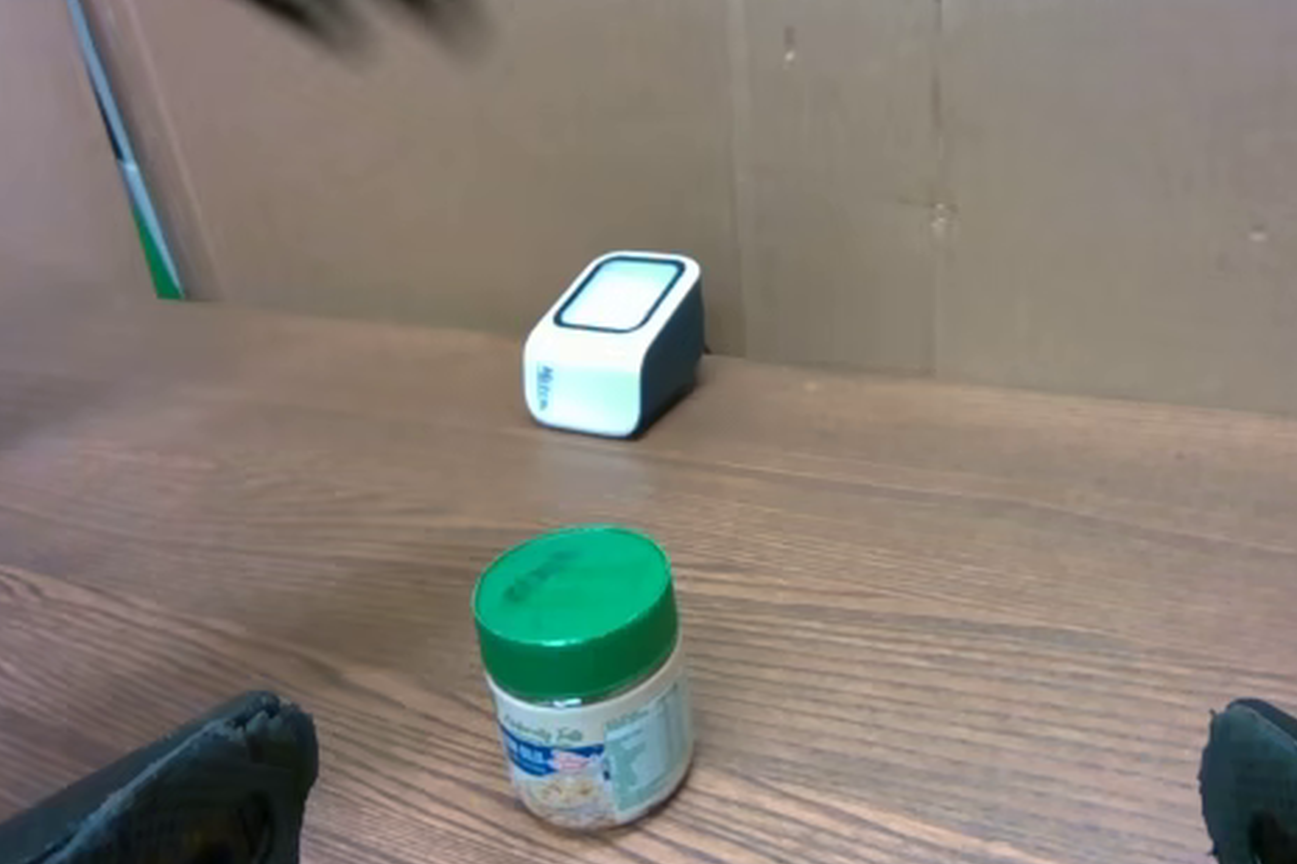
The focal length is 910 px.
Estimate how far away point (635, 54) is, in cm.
64.5
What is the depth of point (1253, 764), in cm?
8.5
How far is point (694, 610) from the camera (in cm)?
41.8
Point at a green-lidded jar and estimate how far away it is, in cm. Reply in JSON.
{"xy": [574, 599], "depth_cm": 29.3}
